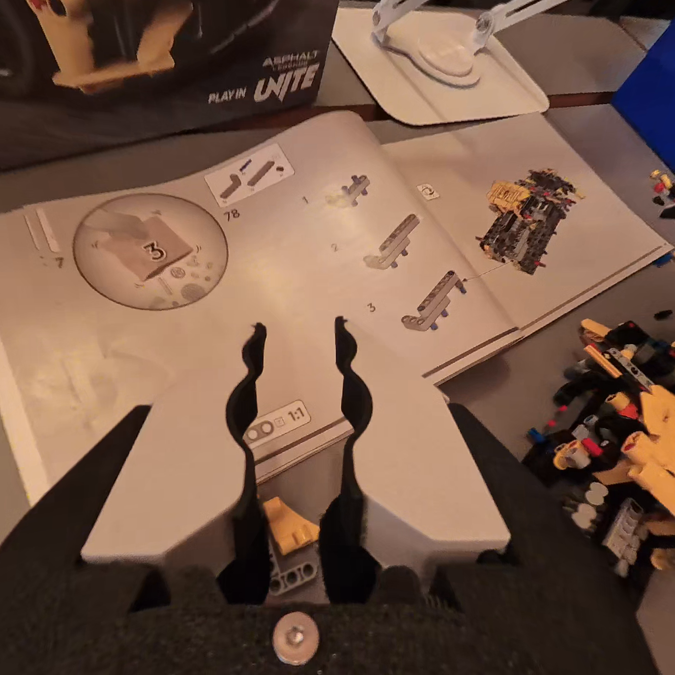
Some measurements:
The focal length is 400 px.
Q1. For this photo, is the spot at column 422, row 41 or the spot at column 599, row 497 closer to the camera?
A1. the spot at column 599, row 497

Q2. What is the distance between the spot at column 485, row 382 and the spot at column 37, row 93, measured point to point?
A2. approximately 304 mm

Q3. Estimate the camera's range to the spot at column 485, row 382.
A3. approximately 266 mm

